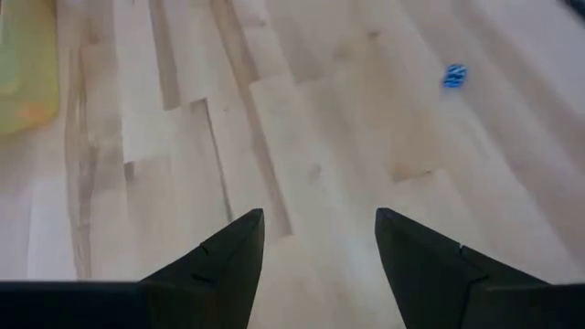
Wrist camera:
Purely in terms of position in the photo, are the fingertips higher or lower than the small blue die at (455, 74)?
lower
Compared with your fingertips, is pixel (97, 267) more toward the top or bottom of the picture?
bottom
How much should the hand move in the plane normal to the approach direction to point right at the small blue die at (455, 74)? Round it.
0.13 m right and 0.04 m up
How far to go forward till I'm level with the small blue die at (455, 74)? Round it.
0.17 m
